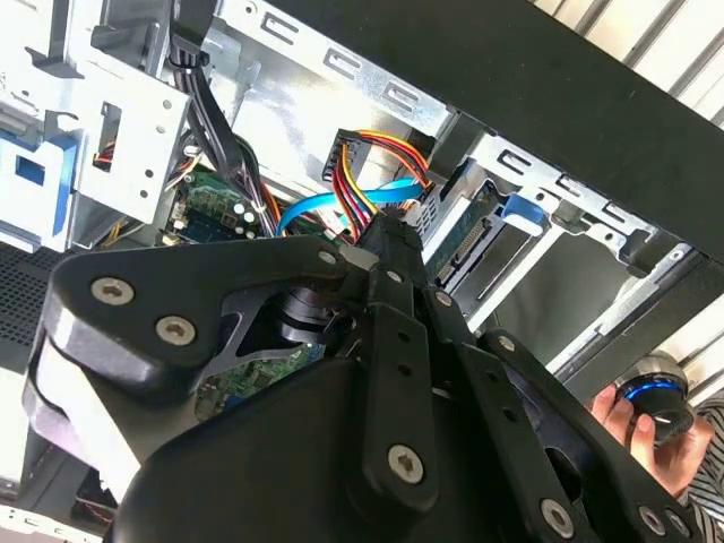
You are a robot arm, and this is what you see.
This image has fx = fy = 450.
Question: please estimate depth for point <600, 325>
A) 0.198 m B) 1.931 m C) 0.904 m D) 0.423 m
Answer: A) 0.198 m

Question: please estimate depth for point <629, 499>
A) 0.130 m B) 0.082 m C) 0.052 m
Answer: B) 0.082 m

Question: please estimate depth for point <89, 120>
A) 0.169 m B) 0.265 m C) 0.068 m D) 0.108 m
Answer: A) 0.169 m

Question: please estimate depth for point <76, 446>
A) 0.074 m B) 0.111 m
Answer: A) 0.074 m

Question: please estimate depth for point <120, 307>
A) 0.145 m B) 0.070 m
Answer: B) 0.070 m

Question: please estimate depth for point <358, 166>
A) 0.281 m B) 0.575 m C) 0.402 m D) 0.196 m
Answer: D) 0.196 m

